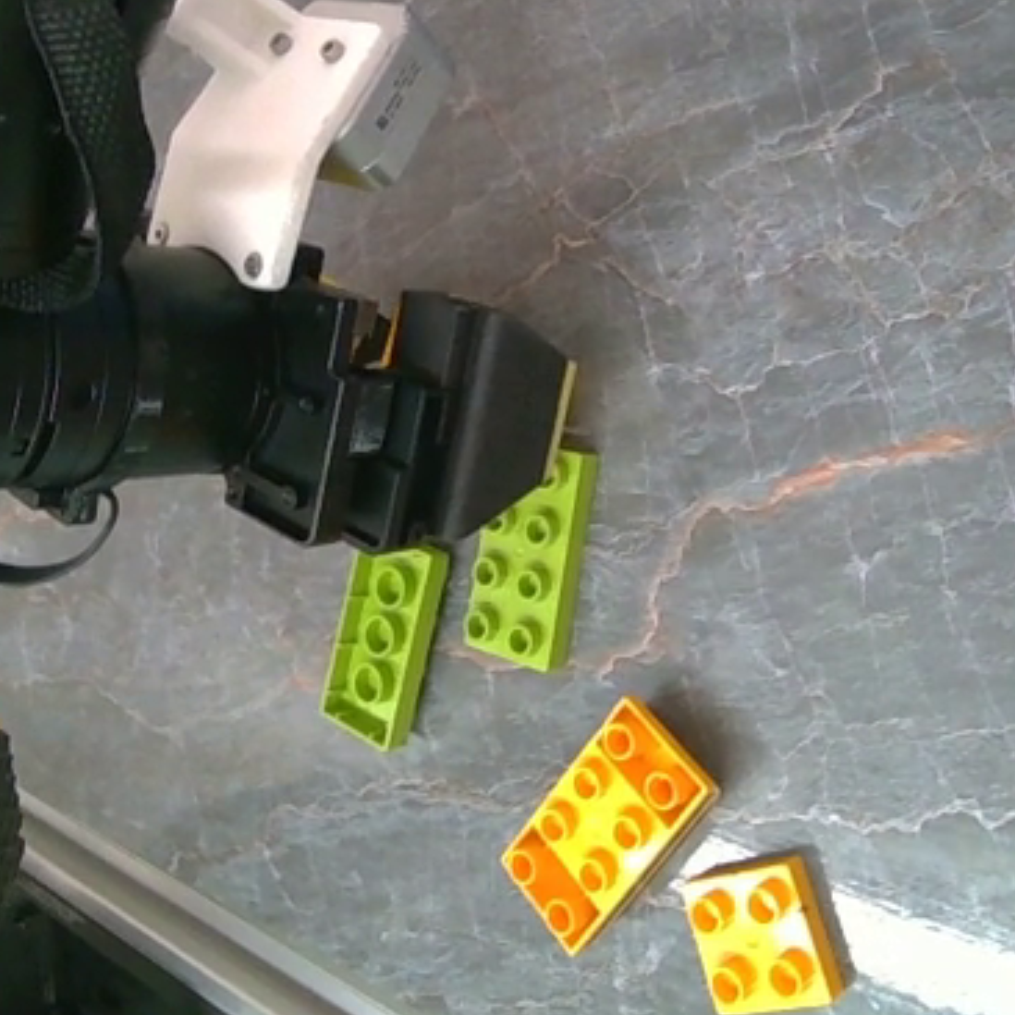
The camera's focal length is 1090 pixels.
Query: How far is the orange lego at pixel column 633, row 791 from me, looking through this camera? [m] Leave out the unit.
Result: 0.278
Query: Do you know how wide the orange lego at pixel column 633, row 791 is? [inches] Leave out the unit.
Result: 1.3
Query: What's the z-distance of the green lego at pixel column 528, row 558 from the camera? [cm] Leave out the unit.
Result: 31.8
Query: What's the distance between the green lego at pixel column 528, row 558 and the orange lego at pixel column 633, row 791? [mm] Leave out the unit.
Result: 71
